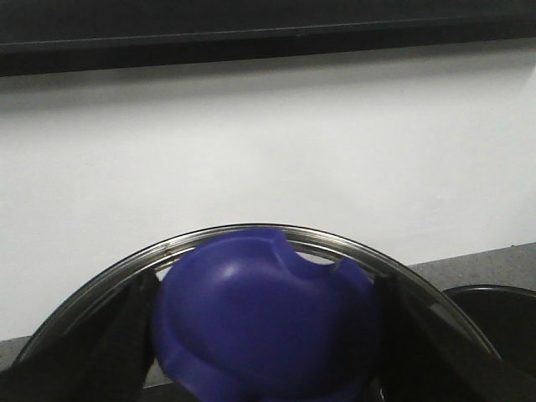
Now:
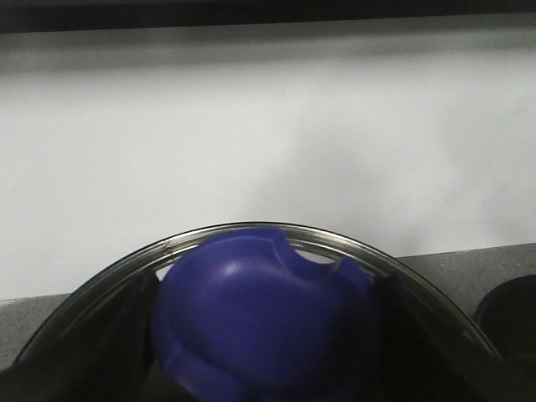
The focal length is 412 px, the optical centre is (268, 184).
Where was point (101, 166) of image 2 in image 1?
[39, 207]
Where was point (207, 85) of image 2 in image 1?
[143, 121]
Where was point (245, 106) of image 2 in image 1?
[184, 140]
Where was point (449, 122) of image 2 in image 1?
[381, 146]
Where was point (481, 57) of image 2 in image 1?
[403, 85]
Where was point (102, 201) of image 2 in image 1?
[42, 242]
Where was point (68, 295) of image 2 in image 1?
[12, 341]
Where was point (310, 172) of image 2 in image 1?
[254, 200]
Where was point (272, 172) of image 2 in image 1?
[216, 202]
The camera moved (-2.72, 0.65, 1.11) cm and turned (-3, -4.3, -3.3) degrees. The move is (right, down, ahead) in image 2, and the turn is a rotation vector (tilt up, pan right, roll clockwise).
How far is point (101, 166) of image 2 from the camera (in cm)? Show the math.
In image 1: (39, 207)
Lens distortion: small
Corrected for the turn = (39, 207) rotated by (3, 4.3, 3.3) degrees = (78, 173)
Disparity in x = 78 − 101 = -23 px
Pixels from centre = 78 − 268 = -190 px
Depth = (focal length × move right − pixels from centre × move ahead) / disparity = (412 × (-2.72) − (-190) × 1.11) / (-23) = (-1120.64 − (-210.9)) / (-23) = -909.74 / (-23) = 39.6 cm
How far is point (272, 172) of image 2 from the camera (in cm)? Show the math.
In image 1: (216, 202)
Lens distortion: small
Corrected for the turn = (216, 202) rotated by (3, 4.3, 3.3) degrees = (247, 178)
Disparity in x = 247 − 272 = -25 px
Pixels from centre = 247 − 268 = -21 px
Depth = (focal length × move right − pixels from centre × move ahead) / disparity = (412 × (-2.72) − (-21) × 1.11) / (-25) = (-1120.64 − (-23.31)) / (-25) = -1097.33 / (-25) = 43.9 cm
